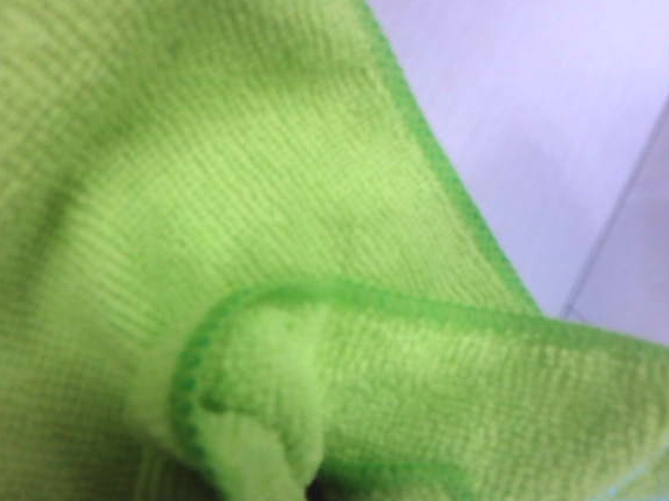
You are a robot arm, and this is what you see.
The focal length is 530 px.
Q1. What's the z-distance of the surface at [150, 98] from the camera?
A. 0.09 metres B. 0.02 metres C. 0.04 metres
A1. A.

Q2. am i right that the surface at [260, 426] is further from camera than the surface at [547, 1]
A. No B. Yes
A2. A.

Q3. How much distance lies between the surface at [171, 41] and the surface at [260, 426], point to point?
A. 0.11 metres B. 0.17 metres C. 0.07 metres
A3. C.

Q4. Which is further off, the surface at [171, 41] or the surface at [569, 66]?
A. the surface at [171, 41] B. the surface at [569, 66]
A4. B.

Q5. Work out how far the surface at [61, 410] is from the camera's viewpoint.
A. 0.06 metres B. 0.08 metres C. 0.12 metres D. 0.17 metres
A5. B.

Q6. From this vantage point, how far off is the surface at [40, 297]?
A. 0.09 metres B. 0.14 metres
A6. A.

